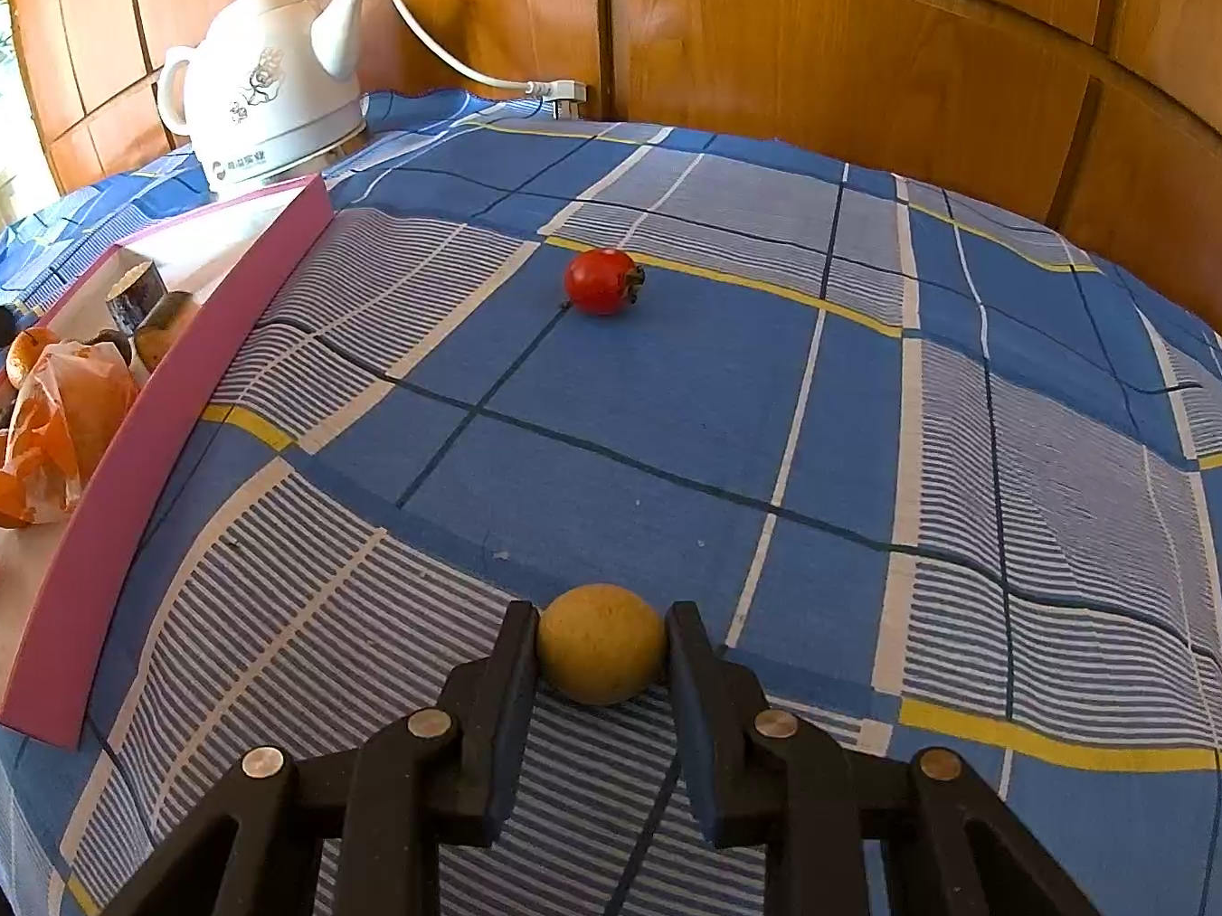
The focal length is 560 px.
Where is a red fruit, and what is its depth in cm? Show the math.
Location: (600, 280)
Edge pixels: (564, 281), (642, 281)
Size in pixels = 642 - 564 = 78 px
Real size ~ 2.9 cm
Distance from the camera = focal length * real size / size in pixels = 560 * 2.9 / 78 = 20.8 cm
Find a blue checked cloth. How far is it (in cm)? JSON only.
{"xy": [961, 485], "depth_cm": 15.1}
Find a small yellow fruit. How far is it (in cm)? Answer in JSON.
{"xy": [600, 639], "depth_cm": 10.6}
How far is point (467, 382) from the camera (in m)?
0.18
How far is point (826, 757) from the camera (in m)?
0.07
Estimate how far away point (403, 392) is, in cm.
17.9
